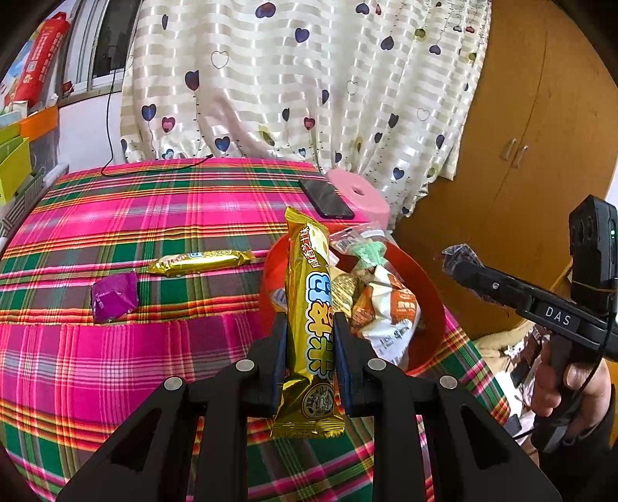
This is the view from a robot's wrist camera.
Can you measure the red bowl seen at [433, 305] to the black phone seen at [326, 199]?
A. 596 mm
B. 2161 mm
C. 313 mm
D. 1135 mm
C
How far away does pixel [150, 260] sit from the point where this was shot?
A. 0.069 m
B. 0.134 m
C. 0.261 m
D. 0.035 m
C
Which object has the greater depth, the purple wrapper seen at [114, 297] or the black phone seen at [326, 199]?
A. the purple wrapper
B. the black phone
B
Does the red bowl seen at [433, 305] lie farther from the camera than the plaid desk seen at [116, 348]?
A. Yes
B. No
A
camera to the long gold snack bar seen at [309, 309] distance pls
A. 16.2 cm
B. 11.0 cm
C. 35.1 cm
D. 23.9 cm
B
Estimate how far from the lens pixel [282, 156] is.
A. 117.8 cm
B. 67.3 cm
B
